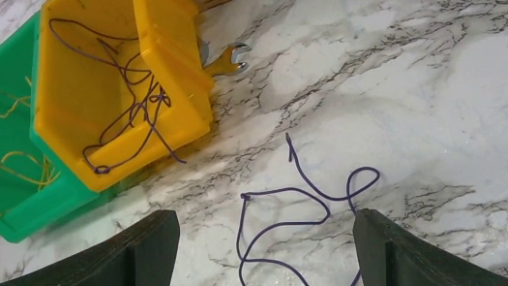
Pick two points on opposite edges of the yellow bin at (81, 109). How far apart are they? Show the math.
Real size ≈ 17.5 cm
Edge pixels: (43, 138), (196, 7)
Size in pixels = √((196 − 43)² + (138 − 7)²) = 201 px
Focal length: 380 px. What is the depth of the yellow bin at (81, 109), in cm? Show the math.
Distance = focal length × real size / size in pixels = 380 × 17.5 / 201 = 33.1 cm
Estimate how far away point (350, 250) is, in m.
0.240
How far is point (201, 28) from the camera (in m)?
0.369
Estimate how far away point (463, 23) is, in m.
0.253
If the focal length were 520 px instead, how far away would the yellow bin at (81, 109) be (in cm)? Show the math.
Distance = focal length × real size / size in pixels = 520 × 17.5 / 201 = 45.3 cm
